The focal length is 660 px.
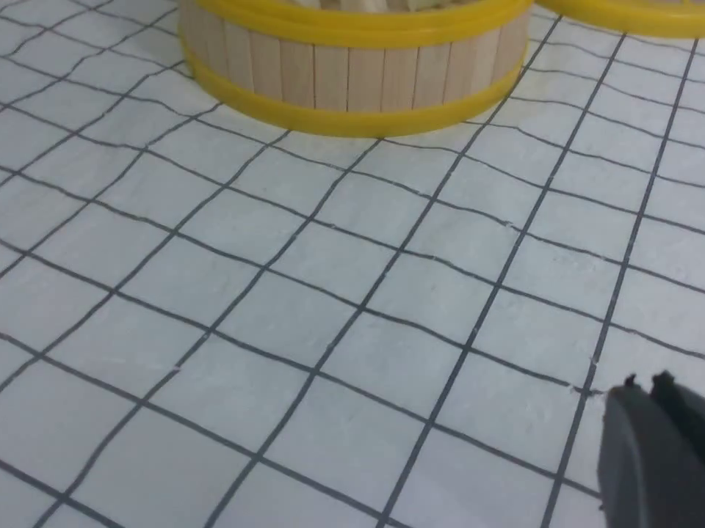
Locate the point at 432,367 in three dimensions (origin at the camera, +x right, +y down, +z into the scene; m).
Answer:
(0.032, 0.041, 0.262)

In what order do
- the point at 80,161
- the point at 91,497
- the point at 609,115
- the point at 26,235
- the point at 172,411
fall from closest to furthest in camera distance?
1. the point at 91,497
2. the point at 172,411
3. the point at 26,235
4. the point at 80,161
5. the point at 609,115

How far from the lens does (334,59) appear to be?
0.34m

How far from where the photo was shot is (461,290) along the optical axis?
292 mm

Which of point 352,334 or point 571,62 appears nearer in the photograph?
point 352,334

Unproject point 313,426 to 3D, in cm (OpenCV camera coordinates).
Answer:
(-1.4, 5.9, 24.1)

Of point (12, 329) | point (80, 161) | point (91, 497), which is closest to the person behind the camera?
point (91, 497)

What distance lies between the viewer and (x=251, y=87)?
1.220 feet

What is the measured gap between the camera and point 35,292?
287 mm

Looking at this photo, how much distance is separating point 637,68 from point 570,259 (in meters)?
0.21

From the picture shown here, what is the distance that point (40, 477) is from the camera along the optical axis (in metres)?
0.23

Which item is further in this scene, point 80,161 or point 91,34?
point 91,34

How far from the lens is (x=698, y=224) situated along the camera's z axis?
0.33 m

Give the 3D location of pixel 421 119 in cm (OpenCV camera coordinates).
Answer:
(3.9, -8.1, 37.4)

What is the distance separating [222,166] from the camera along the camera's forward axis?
353 millimetres

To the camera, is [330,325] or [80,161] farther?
[80,161]

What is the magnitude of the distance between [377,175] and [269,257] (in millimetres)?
81

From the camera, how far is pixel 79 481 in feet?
0.74

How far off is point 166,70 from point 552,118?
238 millimetres

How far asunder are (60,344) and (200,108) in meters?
0.18

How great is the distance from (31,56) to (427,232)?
284 mm

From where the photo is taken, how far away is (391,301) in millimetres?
287
